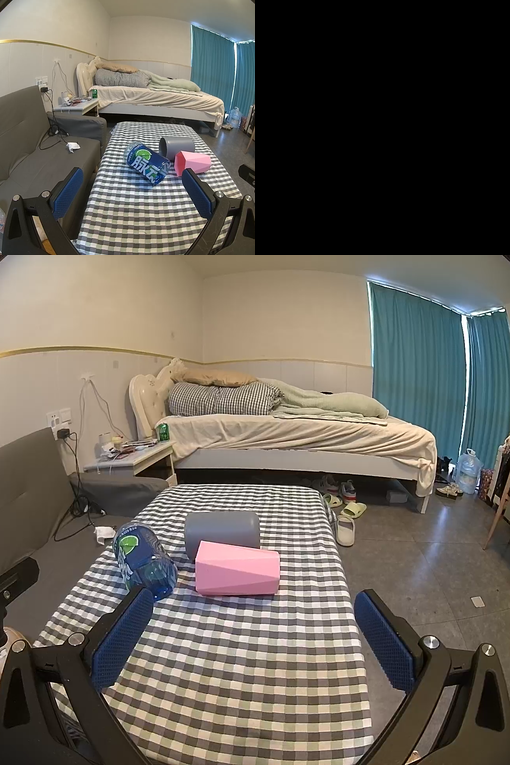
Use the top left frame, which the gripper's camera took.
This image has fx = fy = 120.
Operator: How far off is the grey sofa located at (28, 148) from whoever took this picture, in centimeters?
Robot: Close to 64.1 cm.
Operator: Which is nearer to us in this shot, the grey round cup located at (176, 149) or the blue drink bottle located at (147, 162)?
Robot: the blue drink bottle
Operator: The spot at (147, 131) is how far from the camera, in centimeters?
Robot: Roughly 54.1 cm.
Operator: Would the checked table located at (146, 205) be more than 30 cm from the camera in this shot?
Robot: no
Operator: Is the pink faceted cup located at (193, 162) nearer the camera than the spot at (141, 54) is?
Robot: yes
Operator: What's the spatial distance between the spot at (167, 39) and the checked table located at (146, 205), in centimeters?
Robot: They're about 333.5 cm apart.
